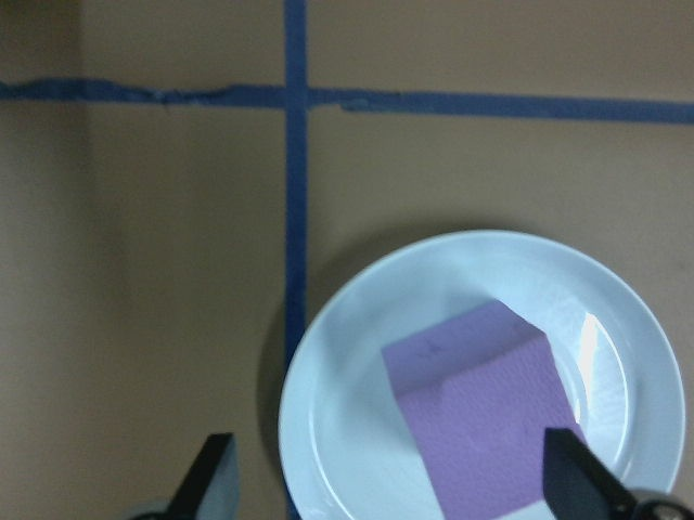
Would you say pixel (x=261, y=204) sits under 40 cm away from the camera?
Answer: Yes
Checking: how far is pixel (x=609, y=101) from my camera right now?
Answer: 23.3 cm
From the camera, how far is pixel (x=665, y=404)?
Answer: 24.2 cm
